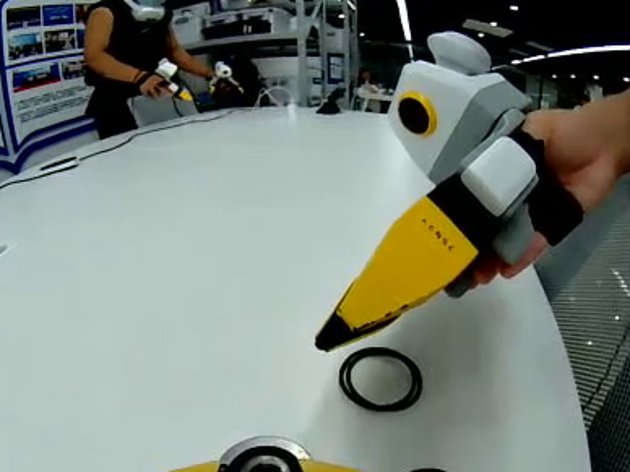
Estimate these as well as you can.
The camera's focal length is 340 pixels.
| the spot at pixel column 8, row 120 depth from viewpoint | 54.9 inches |
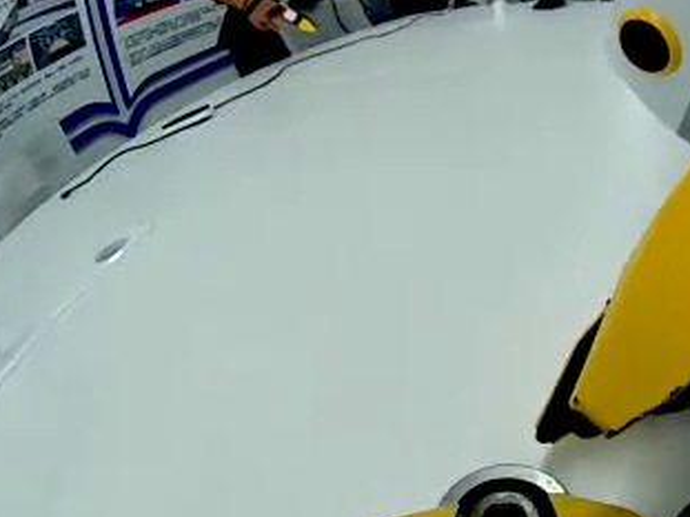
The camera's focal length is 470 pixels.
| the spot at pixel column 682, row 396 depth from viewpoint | 5.2 inches |
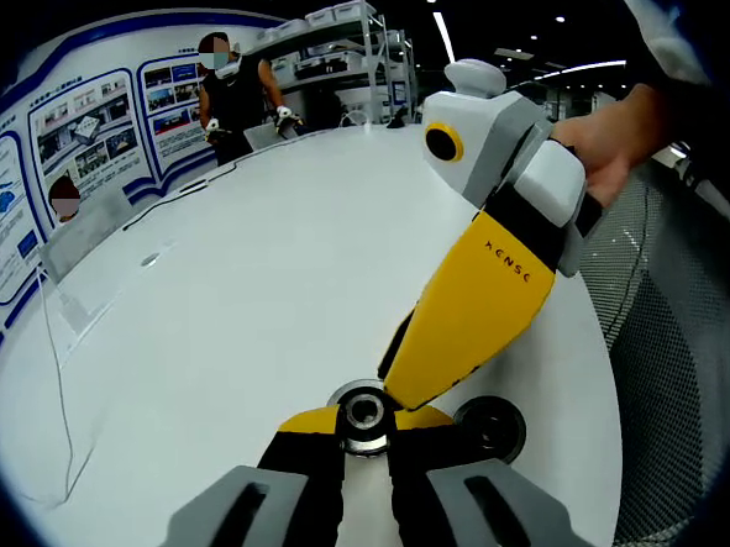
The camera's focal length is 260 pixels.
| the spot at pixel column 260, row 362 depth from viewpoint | 6.7 inches |
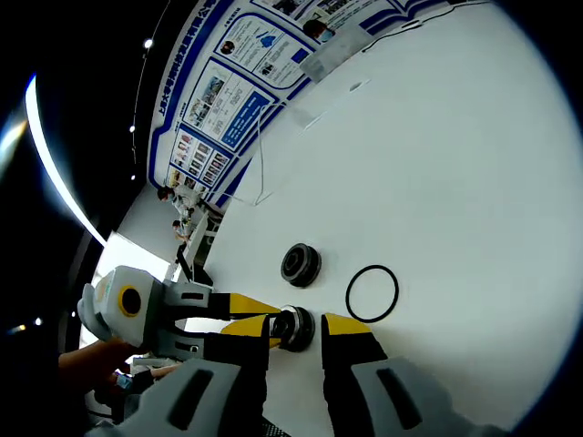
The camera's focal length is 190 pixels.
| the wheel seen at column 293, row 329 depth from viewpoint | 5.6 inches |
